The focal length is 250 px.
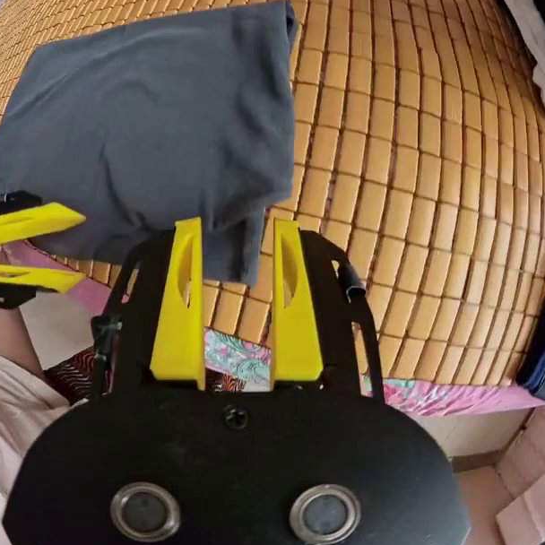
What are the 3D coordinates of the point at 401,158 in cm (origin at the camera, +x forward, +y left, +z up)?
(18.3, -11.1, 9.0)

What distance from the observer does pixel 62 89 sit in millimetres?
190

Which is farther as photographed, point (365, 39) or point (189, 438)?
point (365, 39)

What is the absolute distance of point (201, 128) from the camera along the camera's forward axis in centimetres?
19.1

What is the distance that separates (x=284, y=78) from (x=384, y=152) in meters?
0.11

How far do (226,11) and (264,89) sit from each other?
0.12 metres

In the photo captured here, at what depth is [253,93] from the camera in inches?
7.13

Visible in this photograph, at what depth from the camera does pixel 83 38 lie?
0.18 metres

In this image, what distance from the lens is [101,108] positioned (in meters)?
0.19

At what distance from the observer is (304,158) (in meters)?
0.19

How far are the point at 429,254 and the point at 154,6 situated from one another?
44.2 centimetres

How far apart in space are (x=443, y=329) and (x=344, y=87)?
0.23 meters

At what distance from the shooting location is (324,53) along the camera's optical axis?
174mm

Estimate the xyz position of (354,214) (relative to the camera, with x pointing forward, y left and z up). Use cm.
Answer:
(19.6, -6.7, 4.5)

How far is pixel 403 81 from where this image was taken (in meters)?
0.17

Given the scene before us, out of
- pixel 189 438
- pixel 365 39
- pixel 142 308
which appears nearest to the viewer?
pixel 189 438

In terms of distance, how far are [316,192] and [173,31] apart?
0.24 meters

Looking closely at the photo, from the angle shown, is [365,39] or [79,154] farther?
[79,154]

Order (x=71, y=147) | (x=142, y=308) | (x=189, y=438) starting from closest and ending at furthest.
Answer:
(x=189, y=438), (x=142, y=308), (x=71, y=147)

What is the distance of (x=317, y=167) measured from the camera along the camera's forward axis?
19.2cm

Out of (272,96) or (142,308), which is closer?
(142,308)

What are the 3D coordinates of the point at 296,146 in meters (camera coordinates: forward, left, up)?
(0.191, -0.022, 0.103)

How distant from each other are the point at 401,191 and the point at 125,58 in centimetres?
32.6
